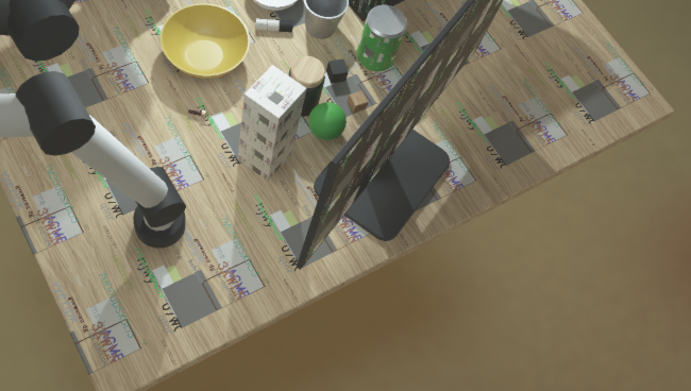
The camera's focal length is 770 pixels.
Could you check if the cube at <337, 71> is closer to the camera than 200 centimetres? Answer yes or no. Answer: Yes
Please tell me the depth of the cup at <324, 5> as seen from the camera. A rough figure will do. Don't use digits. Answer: One hundred forty-eight centimetres
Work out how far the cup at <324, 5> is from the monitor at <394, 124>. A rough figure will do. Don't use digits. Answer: Forty-nine centimetres
